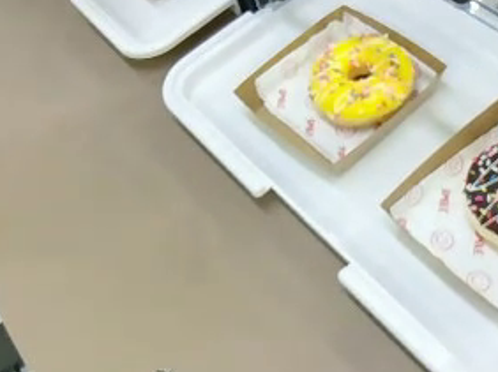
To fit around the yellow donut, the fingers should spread 3.5 in.
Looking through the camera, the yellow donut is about 21.8 in away.
